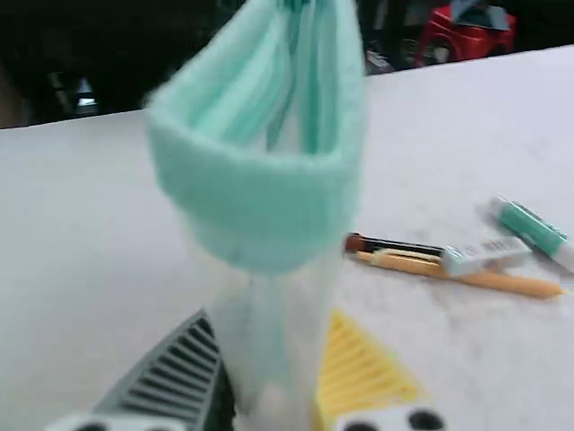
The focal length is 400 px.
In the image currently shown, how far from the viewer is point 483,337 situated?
261mm

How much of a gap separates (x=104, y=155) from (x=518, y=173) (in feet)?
1.29

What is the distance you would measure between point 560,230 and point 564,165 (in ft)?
0.30

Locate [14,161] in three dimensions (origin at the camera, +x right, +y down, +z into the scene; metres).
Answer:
(-0.263, -0.052, 0.392)

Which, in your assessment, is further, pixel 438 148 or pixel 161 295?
pixel 438 148

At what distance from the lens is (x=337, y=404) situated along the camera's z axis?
8.5 cm

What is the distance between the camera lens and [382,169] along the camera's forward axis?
15.04 inches

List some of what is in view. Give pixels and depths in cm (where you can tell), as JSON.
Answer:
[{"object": "white eraser", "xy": [484, 255], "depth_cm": 28.1}, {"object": "clear plastic pouch", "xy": [269, 297]}, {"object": "green-and-white tube", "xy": [529, 228], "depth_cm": 31.2}, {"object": "yellow pencil", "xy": [475, 280], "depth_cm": 28.4}]

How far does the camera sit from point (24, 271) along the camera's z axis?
302 millimetres

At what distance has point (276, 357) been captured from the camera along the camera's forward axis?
0.309ft

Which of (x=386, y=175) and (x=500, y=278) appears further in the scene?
(x=386, y=175)

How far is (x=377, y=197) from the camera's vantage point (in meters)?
0.35

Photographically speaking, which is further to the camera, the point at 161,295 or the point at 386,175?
the point at 386,175

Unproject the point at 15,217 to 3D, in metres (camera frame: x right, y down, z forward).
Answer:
(-0.227, 0.002, 0.341)

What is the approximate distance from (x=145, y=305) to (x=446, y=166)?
0.29 metres

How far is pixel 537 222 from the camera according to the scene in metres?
0.31

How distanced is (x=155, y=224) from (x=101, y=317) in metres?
0.09

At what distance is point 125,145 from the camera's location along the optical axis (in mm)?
408
